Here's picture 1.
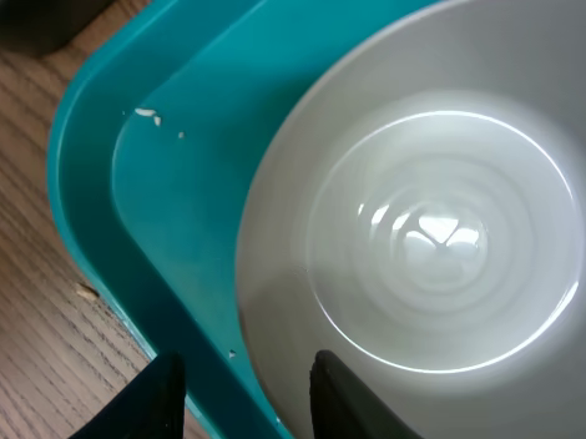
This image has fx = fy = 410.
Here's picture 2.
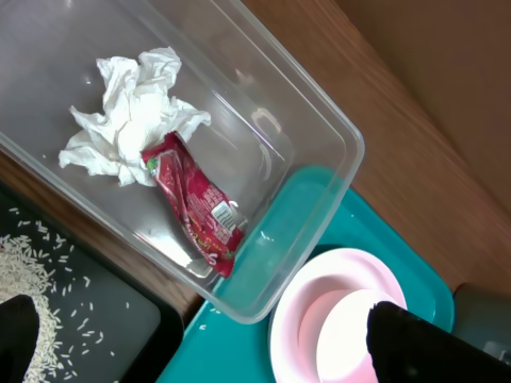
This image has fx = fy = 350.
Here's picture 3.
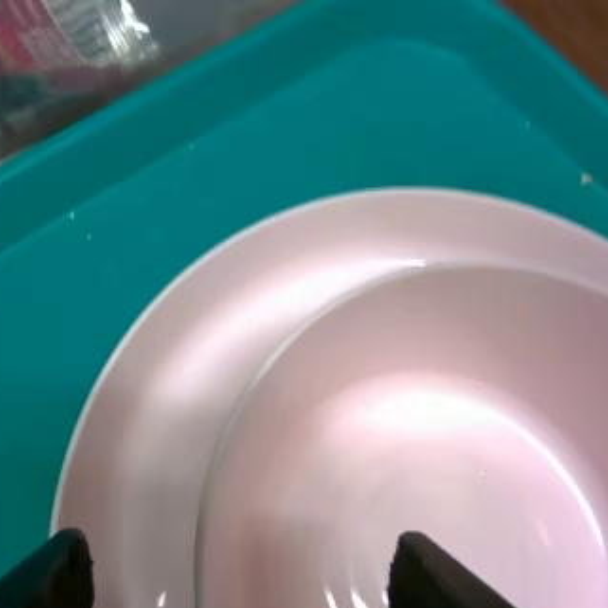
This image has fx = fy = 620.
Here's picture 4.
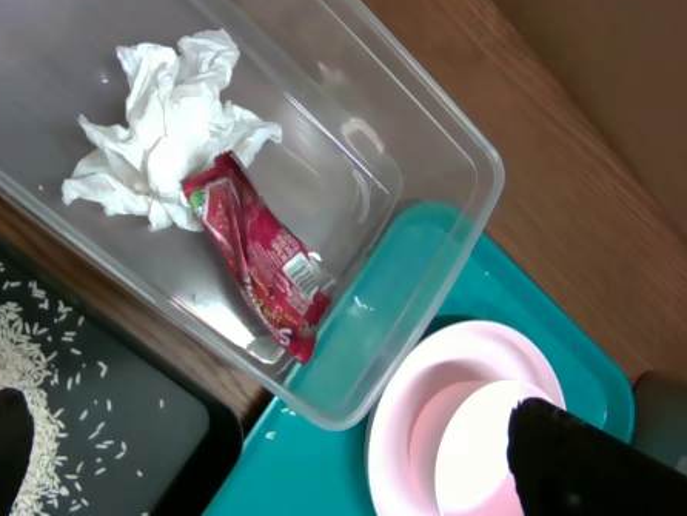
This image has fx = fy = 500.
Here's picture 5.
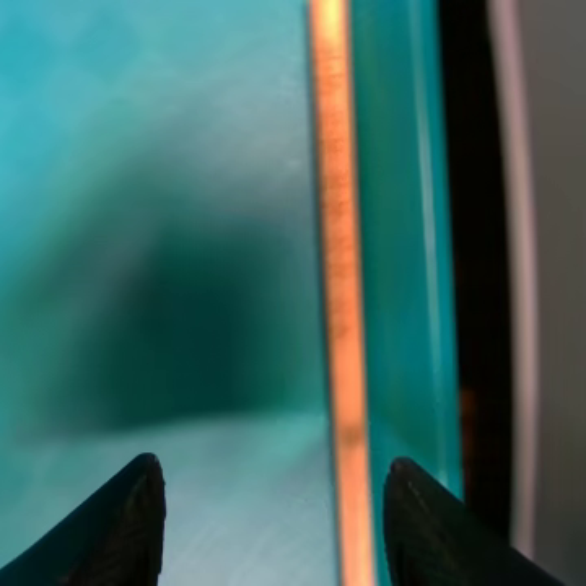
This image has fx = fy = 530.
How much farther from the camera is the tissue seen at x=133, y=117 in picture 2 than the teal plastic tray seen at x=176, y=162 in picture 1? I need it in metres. 0.135
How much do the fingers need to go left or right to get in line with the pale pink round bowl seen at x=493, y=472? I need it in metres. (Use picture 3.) 0.067 to the right
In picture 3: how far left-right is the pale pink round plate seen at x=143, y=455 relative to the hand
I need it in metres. 0.023 to the left
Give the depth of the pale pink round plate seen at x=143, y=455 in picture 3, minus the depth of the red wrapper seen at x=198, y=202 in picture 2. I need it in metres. -0.164
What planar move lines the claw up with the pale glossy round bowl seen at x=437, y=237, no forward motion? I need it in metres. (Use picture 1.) 0.061 to the right, 0.013 up
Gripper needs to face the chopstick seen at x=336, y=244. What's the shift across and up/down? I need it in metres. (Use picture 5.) 0.014 to the right, 0.032 up
